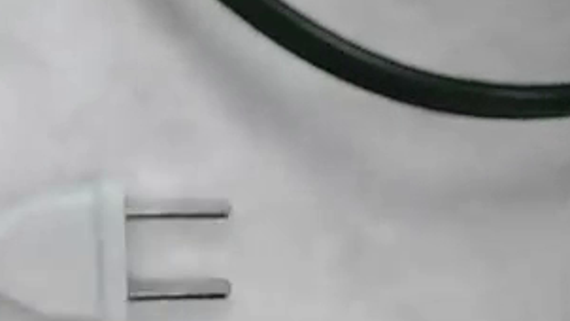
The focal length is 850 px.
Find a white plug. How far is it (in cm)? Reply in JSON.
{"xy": [51, 253], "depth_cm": 14.2}
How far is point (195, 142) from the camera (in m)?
0.14
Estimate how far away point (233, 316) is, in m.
0.14
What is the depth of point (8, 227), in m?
0.14
